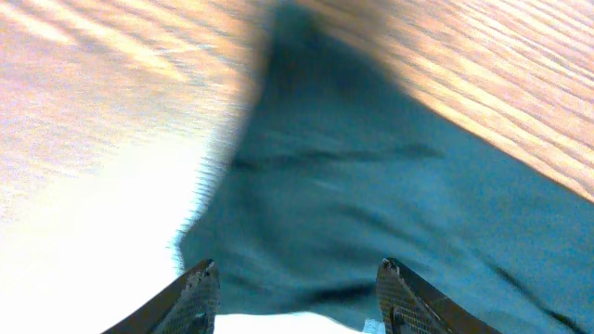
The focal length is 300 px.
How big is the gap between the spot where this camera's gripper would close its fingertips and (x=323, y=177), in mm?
104

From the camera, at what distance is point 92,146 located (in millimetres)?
171

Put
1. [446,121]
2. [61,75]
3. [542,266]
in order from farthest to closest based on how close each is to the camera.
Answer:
[542,266] > [446,121] > [61,75]

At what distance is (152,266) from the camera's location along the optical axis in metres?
0.186

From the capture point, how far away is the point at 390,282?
85 mm

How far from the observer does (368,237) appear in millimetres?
205

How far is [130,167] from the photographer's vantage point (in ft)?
0.576

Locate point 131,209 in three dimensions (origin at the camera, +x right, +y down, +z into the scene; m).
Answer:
(-0.100, 0.025, 0.179)

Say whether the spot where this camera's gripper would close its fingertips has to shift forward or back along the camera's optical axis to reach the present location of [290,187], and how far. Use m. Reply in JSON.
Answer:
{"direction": "forward", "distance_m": 0.098}

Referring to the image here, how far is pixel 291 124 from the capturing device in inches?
7.30

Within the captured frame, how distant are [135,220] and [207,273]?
119mm

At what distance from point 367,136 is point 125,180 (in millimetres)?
149

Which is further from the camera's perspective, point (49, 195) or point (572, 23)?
point (572, 23)

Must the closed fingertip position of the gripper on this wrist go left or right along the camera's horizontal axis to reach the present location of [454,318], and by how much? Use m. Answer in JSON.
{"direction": "right", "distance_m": 0.031}

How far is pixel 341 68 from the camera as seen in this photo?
0.184m

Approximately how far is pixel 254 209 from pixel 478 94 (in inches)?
6.52

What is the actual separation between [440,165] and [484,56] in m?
0.077

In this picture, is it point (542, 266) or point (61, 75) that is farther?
point (542, 266)

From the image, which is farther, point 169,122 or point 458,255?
point 458,255

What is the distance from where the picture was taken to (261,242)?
0.637ft

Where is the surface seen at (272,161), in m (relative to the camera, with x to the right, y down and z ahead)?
(-0.016, -0.004, 0.187)

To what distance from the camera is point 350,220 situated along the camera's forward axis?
0.202 m

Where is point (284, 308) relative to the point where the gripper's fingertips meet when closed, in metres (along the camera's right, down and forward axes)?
(-0.009, 0.061, 0.108)

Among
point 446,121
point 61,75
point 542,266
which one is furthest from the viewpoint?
point 542,266

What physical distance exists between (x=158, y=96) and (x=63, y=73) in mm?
50

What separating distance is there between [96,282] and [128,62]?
0.437 ft

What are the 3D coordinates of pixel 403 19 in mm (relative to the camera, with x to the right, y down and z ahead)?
(64, -92, 185)
